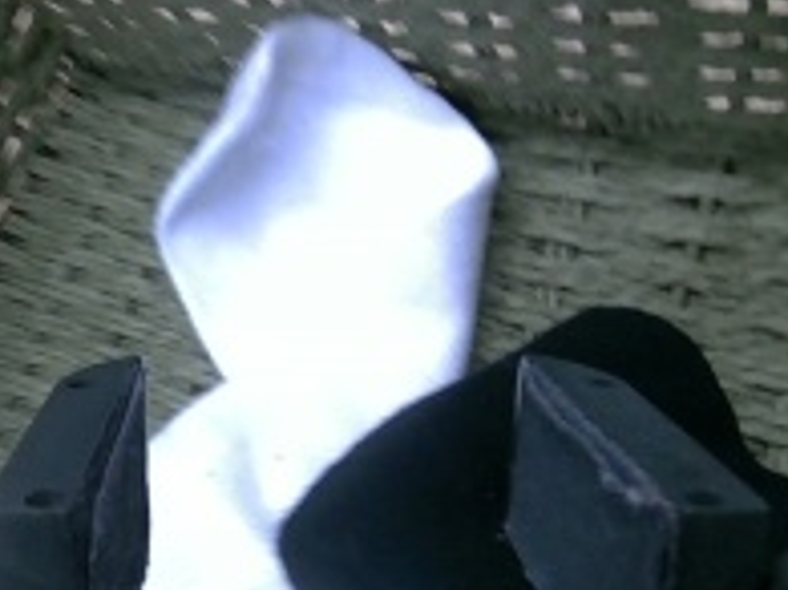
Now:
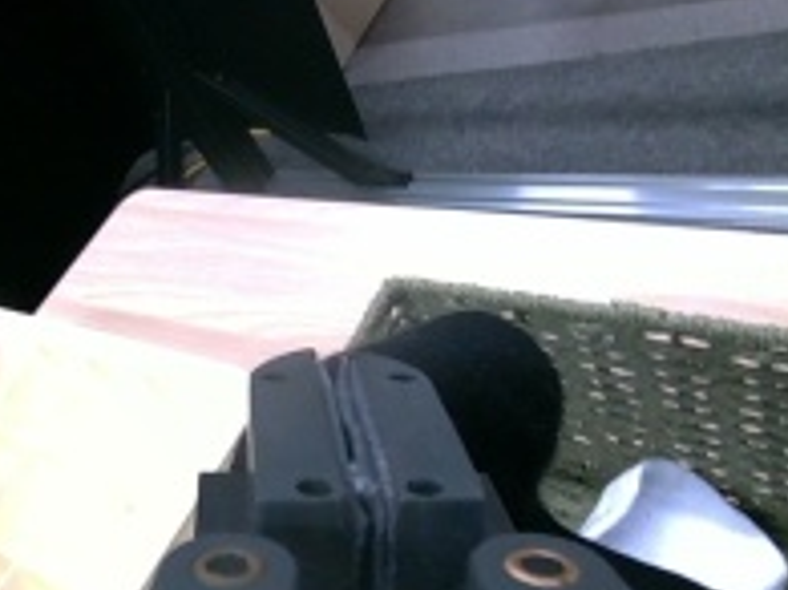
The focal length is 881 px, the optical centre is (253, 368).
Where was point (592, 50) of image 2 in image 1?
out of view
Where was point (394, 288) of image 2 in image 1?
out of view
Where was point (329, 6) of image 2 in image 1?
out of view
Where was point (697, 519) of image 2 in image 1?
[372, 113]
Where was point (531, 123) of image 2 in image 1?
out of view
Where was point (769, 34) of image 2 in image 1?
out of view
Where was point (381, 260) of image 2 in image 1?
out of view
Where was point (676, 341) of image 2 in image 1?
out of view
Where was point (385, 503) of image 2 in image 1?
on the gripper
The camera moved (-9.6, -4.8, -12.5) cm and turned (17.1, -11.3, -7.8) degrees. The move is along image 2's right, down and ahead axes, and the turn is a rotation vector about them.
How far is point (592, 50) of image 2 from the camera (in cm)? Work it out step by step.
Match in image 1: out of view, so can't triangulate
Estimated depth ≈ 158.7 cm
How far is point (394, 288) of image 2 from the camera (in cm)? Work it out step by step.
Match in image 1: out of view, so can't triangulate
Estimated depth ≈ 34.7 cm
